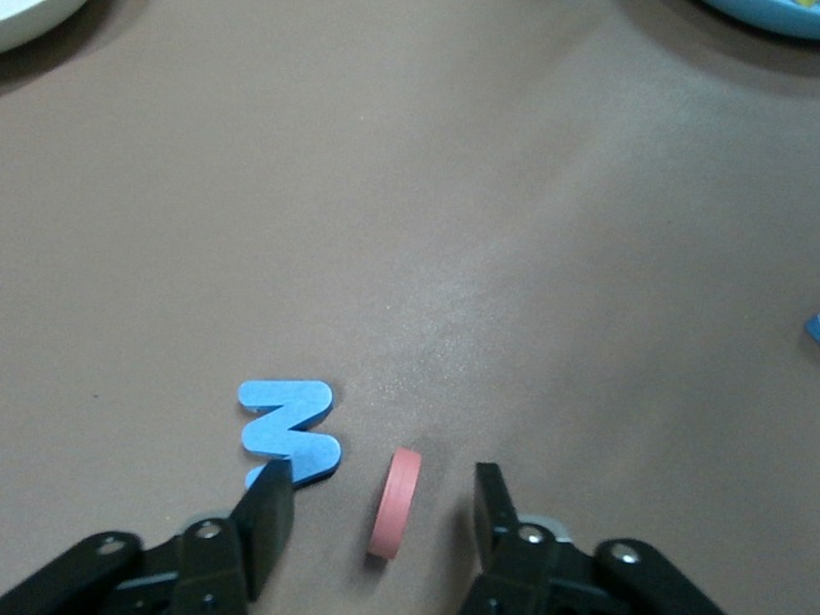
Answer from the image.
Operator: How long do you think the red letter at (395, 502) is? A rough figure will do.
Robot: 3 cm.
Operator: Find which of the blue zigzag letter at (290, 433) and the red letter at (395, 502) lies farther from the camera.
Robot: The blue zigzag letter.
